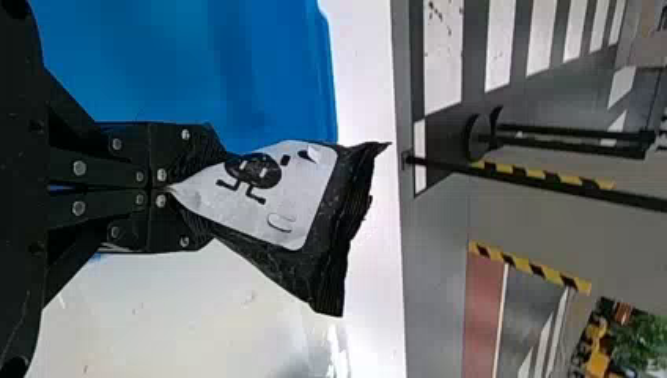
How far off is the spot at (493,353) from whoever took this picture?
A. 3.63 m
B. 7.65 m
C. 1.72 m
A
Which sits closer to the camera, the spot at (464,333) or the spot at (628,98), in this frame?
A. the spot at (464,333)
B. the spot at (628,98)
A
Which of these two is further from the camera: the spot at (549,260), the spot at (110,345)?
A. the spot at (549,260)
B. the spot at (110,345)
A
In this picture, how far from the camera is the spot at (154,301)?
A. 0.46 m
B. 1.09 m
C. 0.30 m
D. 0.71 m
C
Estimate how far from the lens the spot at (615,336) is.
A. 7.51 m
B. 3.46 m
C. 1.59 m
D. 16.30 m
A
What distance is there between the spot at (628,98) and the spot at (493,353)?
A. 20.32 m
B. 2.95 m
C. 10.67 m
D. 5.61 m
D
